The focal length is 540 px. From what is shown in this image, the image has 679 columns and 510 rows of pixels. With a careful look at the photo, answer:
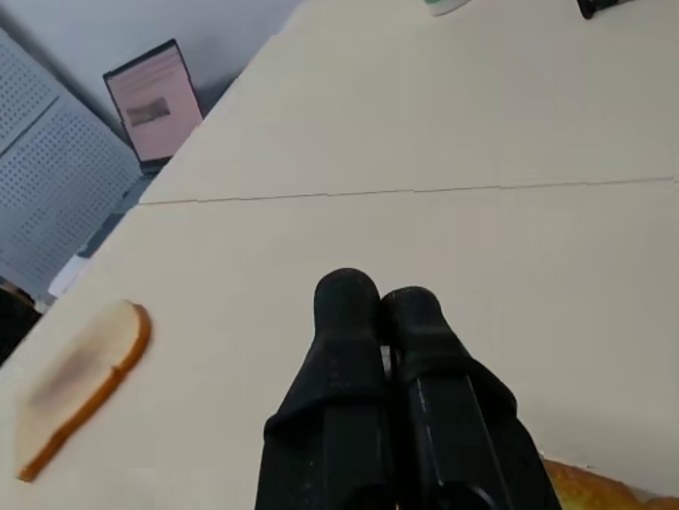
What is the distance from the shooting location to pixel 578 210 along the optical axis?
0.245 m

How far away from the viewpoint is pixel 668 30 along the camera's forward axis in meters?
0.292

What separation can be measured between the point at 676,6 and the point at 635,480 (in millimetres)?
265

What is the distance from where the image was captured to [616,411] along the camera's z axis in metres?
0.179

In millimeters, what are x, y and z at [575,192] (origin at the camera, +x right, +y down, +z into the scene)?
(110, -29, 253)

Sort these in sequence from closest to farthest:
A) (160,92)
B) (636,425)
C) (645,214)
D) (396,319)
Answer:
(396,319), (636,425), (645,214), (160,92)

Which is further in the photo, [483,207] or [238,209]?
[238,209]

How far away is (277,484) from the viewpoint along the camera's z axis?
5.9 cm

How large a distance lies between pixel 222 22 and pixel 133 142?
0.397 m

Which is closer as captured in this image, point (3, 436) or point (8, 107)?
point (3, 436)

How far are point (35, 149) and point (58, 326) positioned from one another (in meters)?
0.969

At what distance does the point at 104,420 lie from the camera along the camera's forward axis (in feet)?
1.144

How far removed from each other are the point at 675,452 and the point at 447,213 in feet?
0.527

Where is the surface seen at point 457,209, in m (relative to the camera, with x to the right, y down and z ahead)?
(0.064, -0.024, 0.291)

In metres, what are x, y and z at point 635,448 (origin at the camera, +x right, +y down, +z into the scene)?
(0.093, 0.061, 0.169)

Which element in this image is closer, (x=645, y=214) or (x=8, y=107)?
(x=645, y=214)

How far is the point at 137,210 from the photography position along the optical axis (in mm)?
605

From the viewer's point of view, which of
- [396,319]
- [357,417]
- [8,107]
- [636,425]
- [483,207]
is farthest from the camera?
[8,107]

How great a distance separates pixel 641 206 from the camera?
0.228 meters

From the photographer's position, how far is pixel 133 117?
1098 mm

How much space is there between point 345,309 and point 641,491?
0.435 feet

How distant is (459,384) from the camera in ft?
0.227

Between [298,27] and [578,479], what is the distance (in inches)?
25.86
